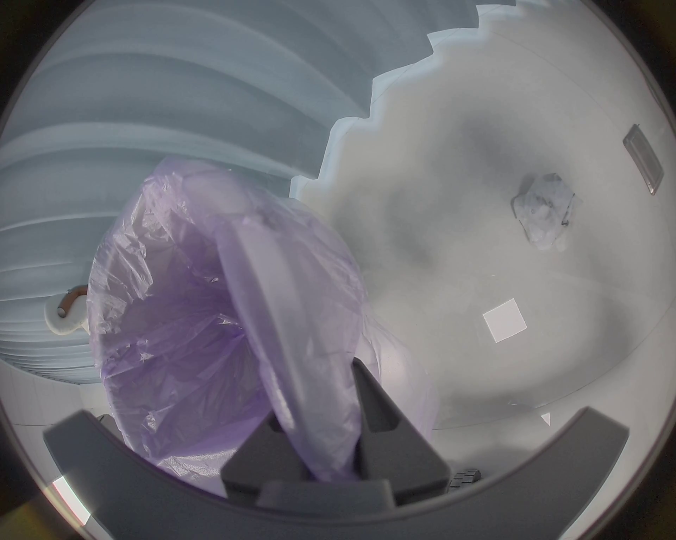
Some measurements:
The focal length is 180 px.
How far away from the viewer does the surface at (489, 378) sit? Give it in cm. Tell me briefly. The camera is 25.4 centimeters from the surface at (489, 378).
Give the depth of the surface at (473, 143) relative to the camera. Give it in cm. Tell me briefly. It's roughly 24.7 centimeters from the lens.
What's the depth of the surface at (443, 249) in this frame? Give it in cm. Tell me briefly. Its depth is about 31.5 centimeters.
